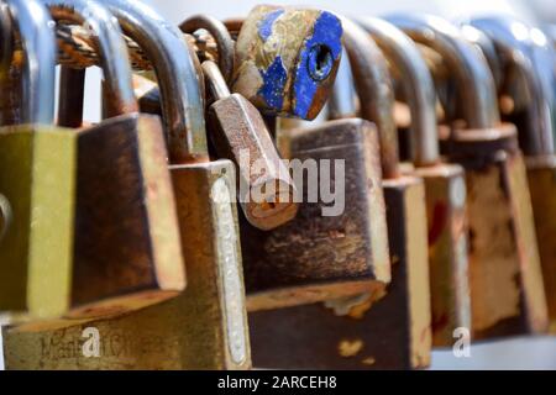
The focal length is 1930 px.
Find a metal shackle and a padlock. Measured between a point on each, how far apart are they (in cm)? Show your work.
Metal shackle: at (410, 85), depth ≈ 46.4 cm
Padlock: at (408, 246), depth ≈ 44.1 cm
Offset across the image ≈ 3.8 cm
Depth offset = 46.4 - 44.1 = 2.3 cm
Straight-line distance = √(offset across the image² + depth offset²) = √(3.8² + 2.3²) = 4.4 cm
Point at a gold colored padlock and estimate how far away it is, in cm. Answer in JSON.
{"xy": [489, 190], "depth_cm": 49.3}
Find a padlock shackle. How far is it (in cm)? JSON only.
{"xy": [373, 91], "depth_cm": 44.1}
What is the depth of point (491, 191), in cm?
49.3
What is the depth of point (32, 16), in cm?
36.1
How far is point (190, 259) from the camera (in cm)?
37.5
